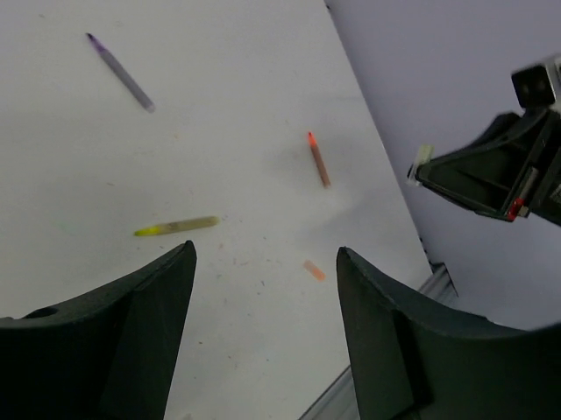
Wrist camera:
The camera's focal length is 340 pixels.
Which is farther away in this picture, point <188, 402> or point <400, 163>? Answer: point <400, 163>
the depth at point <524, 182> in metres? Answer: 0.294 metres
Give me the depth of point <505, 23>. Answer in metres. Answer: 0.624 metres
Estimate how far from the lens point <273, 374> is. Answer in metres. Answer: 0.438 metres
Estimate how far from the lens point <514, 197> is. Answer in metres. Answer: 0.294 metres
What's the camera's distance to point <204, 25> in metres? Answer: 0.517 metres
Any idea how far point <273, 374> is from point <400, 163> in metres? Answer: 0.593 metres
